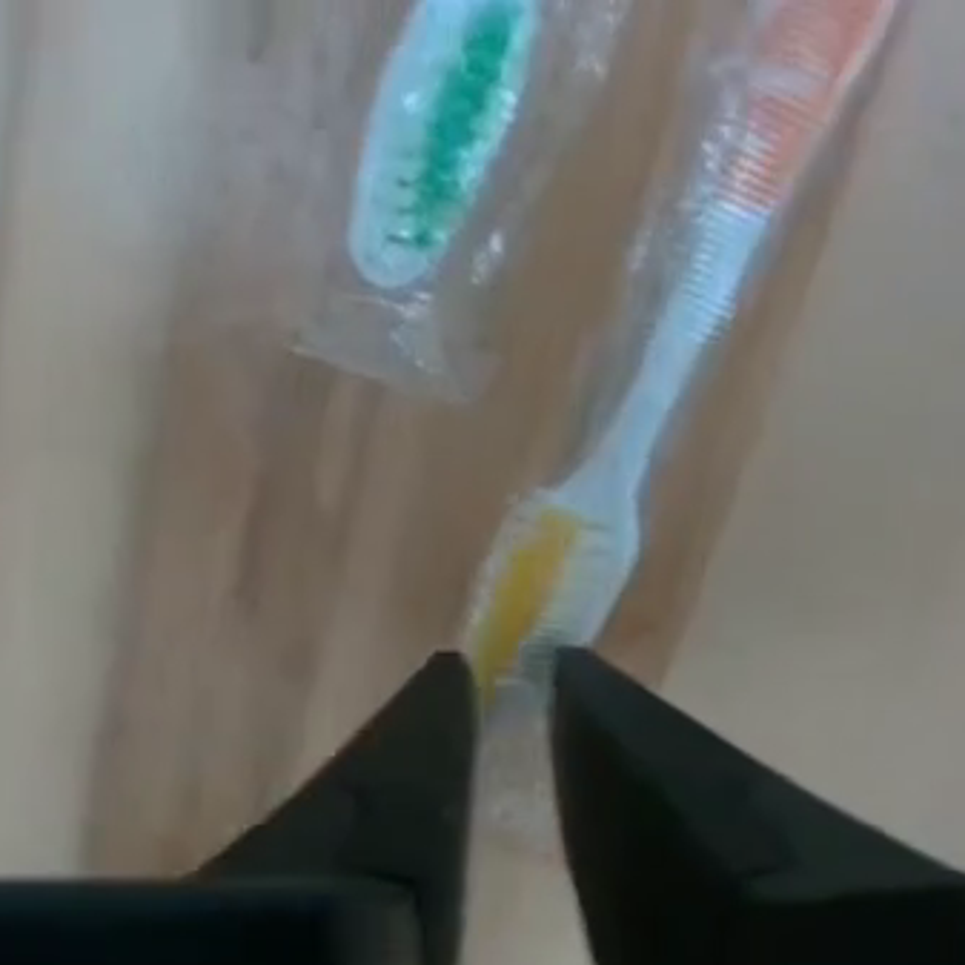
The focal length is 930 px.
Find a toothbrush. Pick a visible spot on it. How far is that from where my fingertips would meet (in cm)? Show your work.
Where the fingertips would meet: pixel (518, 686), depth: about 11.0 cm
Toothbrush: pixel (456, 75), depth: about 10.3 cm
Forward = object depth - fingertip depth = 10.3 - 11.0 = -0.7 cm
Right of the fingertips: about -0.7 cm
Down from the fingertips: about -6.9 cm
Distance = sqrt(forward^2 + right^2 + down^2) = sqrt((-0.7)^2 + (-0.7)^2 + (-6.9)^2) = 7.0 cm
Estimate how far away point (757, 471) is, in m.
0.113
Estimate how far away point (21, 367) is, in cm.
11.7
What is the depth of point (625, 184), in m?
0.105
